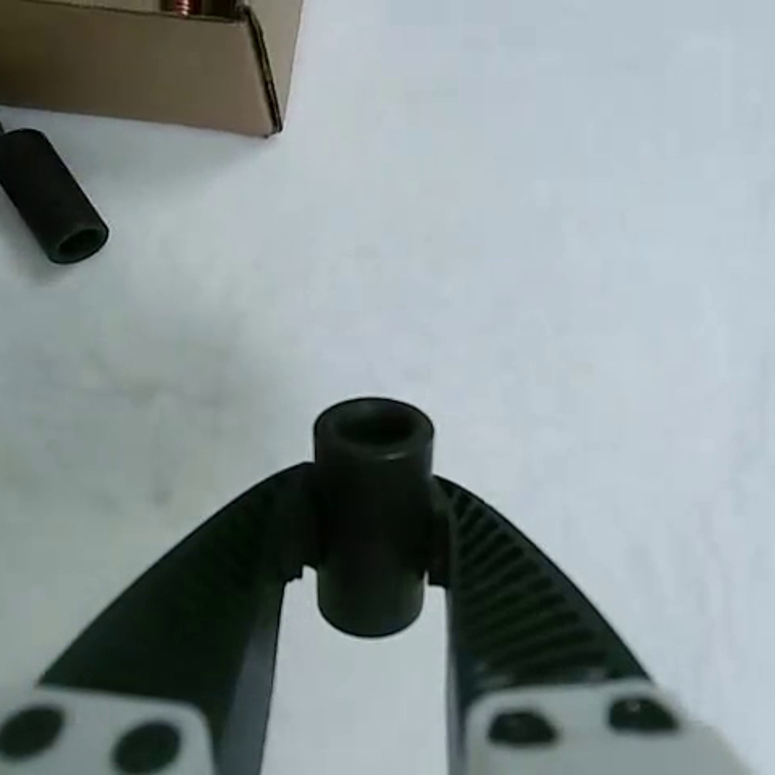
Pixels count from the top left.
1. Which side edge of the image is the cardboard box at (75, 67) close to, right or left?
left
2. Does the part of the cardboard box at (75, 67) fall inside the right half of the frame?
no
